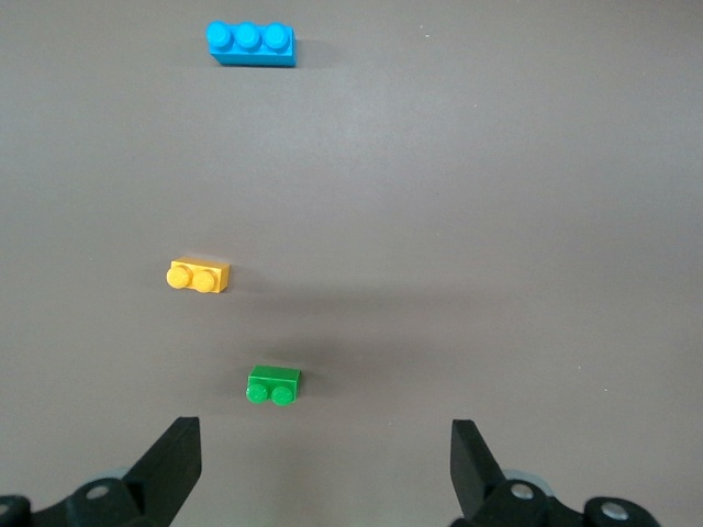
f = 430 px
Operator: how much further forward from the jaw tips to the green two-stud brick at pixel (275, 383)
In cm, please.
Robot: The green two-stud brick at pixel (275, 383): 37cm.
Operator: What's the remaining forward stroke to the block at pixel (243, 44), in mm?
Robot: 328mm or so.
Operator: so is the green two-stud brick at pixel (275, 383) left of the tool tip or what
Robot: Yes
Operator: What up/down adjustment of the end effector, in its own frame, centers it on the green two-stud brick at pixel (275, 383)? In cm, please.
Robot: Move the gripper 12cm down.
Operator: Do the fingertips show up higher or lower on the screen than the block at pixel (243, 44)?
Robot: In the picture, the fingertips appear lower than the block at pixel (243, 44).
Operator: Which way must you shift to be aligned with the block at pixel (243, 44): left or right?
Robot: Going by the photo, left.
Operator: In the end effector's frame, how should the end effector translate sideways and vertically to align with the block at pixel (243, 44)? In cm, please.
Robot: Move the gripper 11cm left and 28cm up.
